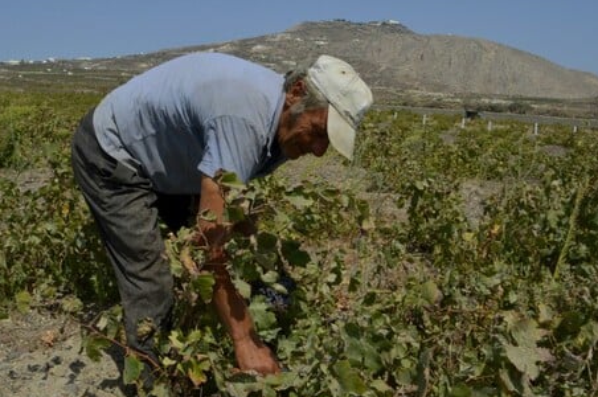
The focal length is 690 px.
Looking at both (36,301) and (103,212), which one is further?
(36,301)

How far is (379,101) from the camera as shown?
53.6 metres

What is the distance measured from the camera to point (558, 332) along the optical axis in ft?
6.77

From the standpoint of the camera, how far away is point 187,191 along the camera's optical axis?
2.54 metres

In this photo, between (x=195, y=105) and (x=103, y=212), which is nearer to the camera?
(x=195, y=105)

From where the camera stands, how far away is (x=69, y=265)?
3534 millimetres

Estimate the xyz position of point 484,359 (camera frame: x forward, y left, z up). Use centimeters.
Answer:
(189, -50, -44)

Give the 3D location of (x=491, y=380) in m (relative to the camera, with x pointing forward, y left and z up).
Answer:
(1.90, -0.52, -0.50)

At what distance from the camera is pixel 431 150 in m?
8.51

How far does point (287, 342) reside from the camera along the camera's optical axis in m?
2.46

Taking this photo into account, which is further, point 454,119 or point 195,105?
point 454,119

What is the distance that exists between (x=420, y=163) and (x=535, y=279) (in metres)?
3.28

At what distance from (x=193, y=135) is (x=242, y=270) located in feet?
1.62

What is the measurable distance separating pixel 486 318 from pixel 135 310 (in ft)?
4.13

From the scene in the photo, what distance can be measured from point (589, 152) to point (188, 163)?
481 centimetres

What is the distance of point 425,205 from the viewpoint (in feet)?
14.4

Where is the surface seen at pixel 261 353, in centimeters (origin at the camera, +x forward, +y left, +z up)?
(219, 12, -50)

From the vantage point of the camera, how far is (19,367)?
2892 millimetres

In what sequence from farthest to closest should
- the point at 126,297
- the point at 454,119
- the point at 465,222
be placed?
the point at 454,119
the point at 465,222
the point at 126,297

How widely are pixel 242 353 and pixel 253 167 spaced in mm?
588

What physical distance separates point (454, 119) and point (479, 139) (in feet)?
42.9

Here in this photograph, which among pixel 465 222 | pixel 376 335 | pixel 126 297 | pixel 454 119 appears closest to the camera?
pixel 376 335

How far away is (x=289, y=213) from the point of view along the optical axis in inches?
95.2
